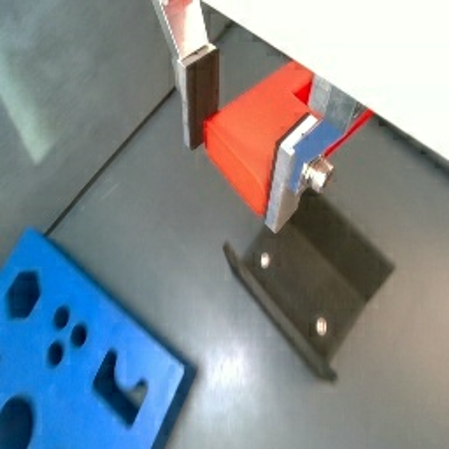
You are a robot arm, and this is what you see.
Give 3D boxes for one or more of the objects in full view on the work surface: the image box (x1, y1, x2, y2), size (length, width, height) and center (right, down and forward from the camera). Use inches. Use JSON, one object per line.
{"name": "dark metal bracket", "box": [224, 191, 393, 381], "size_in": [4.6, 4.2, 2.6], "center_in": [3.2, 1.3, 10.7]}

